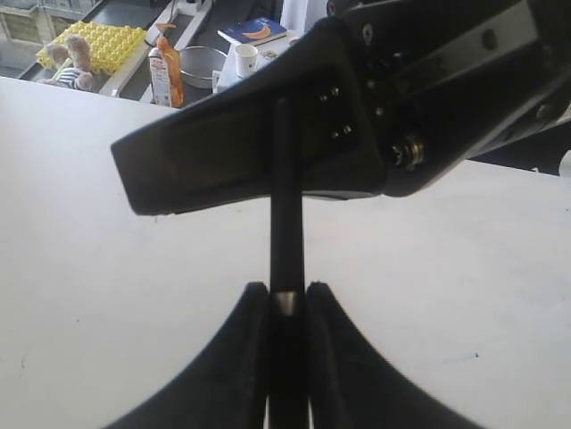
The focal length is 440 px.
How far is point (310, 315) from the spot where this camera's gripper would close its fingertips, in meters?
0.024

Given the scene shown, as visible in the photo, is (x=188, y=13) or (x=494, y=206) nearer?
(x=494, y=206)

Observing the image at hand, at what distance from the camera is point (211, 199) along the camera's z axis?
15.2 centimetres

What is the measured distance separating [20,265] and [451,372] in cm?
31.4

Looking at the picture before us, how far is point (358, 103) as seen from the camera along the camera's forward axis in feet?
0.435

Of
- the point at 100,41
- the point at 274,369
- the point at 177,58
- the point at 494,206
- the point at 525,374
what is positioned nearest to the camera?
the point at 274,369

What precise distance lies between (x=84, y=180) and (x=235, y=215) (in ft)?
0.445

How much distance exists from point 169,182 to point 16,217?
0.266m

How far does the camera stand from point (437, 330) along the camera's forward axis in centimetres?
32.1

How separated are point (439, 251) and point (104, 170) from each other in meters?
0.300

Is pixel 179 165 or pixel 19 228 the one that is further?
pixel 19 228

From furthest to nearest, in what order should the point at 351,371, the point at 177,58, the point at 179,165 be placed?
the point at 177,58 > the point at 179,165 > the point at 351,371

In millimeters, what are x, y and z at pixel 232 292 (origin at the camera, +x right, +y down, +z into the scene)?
(-39, 73, 324)

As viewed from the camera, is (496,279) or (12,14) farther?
(12,14)

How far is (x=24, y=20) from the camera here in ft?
6.931

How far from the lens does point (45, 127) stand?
427mm

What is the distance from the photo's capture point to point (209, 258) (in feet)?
1.126

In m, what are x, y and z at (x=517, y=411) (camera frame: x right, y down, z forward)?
(0.151, 0.140, 0.287)

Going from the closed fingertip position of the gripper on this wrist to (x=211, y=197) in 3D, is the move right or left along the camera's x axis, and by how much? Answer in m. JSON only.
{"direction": "left", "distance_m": 0.027}

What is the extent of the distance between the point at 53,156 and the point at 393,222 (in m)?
0.310

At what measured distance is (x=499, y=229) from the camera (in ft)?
1.289

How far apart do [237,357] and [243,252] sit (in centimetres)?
27.3

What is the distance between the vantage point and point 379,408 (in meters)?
0.063

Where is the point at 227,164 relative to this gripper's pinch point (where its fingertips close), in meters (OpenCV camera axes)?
(-0.021, -0.042, 0.026)

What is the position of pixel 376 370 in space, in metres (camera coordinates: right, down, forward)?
(0.016, 0.030, 0.075)

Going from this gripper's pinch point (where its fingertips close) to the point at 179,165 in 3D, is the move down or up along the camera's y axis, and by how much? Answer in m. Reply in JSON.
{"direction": "up", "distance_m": 0.041}

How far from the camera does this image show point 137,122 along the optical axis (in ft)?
1.458
